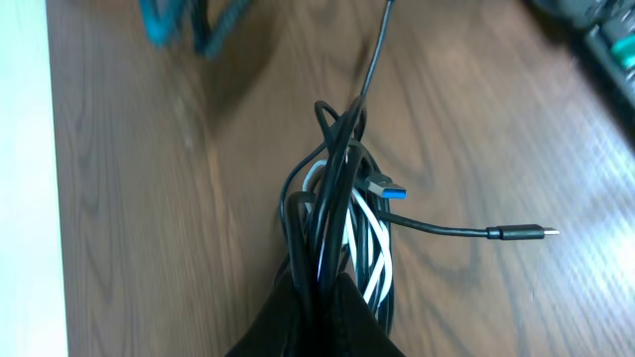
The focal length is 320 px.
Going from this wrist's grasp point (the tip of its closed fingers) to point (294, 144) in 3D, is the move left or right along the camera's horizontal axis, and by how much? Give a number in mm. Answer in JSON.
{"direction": "left", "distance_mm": 29}

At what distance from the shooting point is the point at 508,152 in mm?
288

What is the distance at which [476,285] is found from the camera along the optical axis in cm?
28.0

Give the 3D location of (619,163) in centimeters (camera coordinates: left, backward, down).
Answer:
(-23.9, -25.4, -1.2)

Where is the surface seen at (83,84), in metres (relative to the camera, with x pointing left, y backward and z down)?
(0.434, -0.585, -0.172)

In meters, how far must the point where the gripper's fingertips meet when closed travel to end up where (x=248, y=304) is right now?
0.307

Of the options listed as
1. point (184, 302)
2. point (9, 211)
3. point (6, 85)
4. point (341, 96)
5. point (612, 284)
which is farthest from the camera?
point (6, 85)

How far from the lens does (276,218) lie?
0.373 meters

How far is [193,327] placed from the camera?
39.6 centimetres

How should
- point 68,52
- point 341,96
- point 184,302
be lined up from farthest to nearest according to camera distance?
point 68,52 > point 184,302 > point 341,96

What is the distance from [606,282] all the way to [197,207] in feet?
1.391

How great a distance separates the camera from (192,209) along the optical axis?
42.7cm

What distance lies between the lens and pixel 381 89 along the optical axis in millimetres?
347

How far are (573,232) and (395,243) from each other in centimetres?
14.5

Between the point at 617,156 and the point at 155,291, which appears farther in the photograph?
the point at 155,291

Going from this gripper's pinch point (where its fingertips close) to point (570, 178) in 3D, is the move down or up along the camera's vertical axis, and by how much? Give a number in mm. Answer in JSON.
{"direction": "up", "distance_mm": 34}

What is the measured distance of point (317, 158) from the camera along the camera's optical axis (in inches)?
14.35

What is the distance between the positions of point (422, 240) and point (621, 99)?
19.4cm

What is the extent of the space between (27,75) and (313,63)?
0.592m

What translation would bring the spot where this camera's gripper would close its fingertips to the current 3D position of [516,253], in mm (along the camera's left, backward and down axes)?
(-168, -177, 30)

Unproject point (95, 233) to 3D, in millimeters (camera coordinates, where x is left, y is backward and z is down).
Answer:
(353, -502, 87)

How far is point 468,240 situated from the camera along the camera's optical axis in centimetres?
28.9

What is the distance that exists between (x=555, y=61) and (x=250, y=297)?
0.386 meters

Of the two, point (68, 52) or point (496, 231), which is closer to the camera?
point (496, 231)

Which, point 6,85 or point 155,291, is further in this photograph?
point 6,85

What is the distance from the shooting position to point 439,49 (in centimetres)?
32.8

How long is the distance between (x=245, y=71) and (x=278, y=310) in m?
0.408
